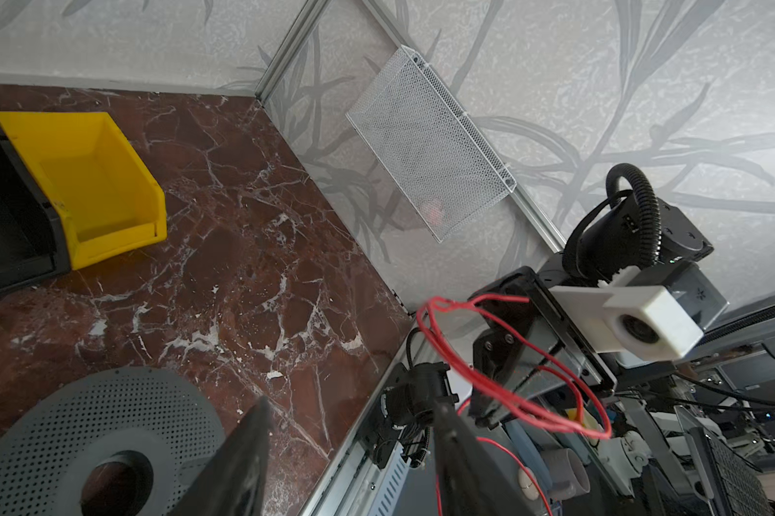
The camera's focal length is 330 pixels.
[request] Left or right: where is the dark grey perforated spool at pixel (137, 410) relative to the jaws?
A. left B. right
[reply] A. left
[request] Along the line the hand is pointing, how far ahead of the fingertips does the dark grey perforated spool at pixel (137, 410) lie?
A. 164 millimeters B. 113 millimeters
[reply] A. 164 millimeters
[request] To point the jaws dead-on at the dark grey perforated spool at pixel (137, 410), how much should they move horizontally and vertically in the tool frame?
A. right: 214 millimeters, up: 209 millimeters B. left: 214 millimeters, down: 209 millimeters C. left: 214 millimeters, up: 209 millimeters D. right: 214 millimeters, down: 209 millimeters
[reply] B. left: 214 millimeters, down: 209 millimeters
